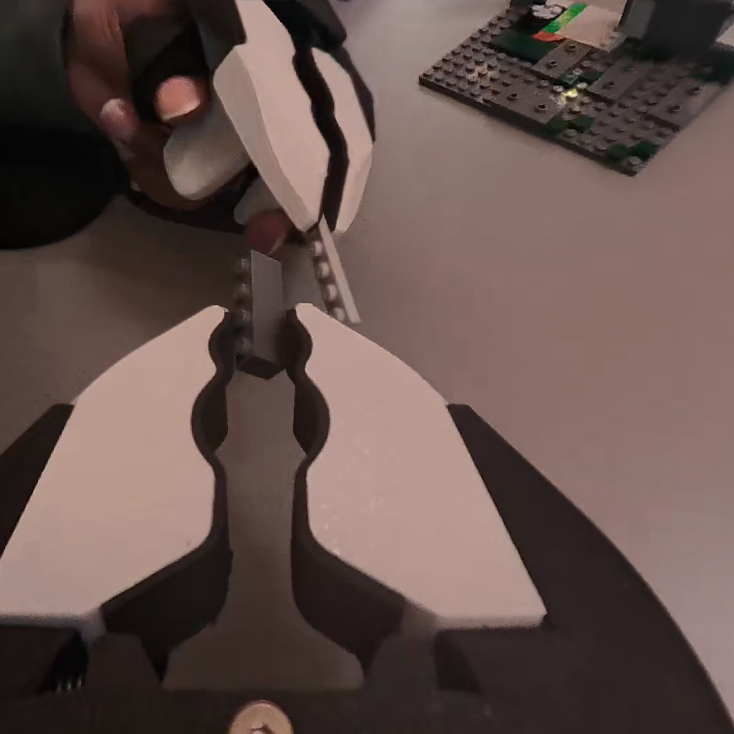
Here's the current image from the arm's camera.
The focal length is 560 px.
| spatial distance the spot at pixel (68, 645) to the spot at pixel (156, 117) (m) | 0.17 |
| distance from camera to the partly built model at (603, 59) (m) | 0.32 |
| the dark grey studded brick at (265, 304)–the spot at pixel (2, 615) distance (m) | 0.09 |
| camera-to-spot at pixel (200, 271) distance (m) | 0.27 |
